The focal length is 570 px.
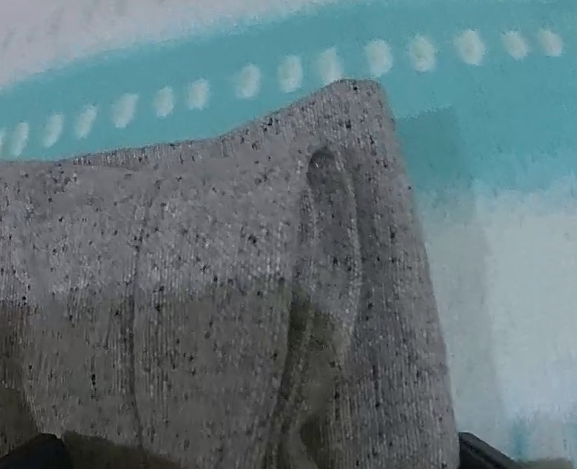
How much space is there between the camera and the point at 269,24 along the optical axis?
23.3 cm

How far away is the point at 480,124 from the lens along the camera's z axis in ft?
0.610

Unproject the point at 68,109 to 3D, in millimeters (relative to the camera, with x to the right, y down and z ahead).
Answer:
(-96, -58, 240)

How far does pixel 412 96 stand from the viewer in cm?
19.6

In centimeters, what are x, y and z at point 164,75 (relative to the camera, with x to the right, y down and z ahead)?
(-5.1, -6.8, 23.4)

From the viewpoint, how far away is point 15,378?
13.7 centimetres

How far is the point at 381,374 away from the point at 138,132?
14.3 centimetres

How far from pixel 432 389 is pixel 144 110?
16.1 cm

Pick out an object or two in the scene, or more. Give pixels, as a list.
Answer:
- pants (137, 280)

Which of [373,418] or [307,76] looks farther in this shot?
[307,76]

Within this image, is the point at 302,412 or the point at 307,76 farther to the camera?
the point at 307,76

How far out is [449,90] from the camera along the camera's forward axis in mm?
195

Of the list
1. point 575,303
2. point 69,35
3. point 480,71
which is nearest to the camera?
point 575,303

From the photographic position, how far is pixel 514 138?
18.0cm

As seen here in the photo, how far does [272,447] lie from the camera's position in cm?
11.5

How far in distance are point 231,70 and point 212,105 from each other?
1.9 cm

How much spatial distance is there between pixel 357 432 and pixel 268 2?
191 mm

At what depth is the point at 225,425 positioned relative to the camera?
117 millimetres
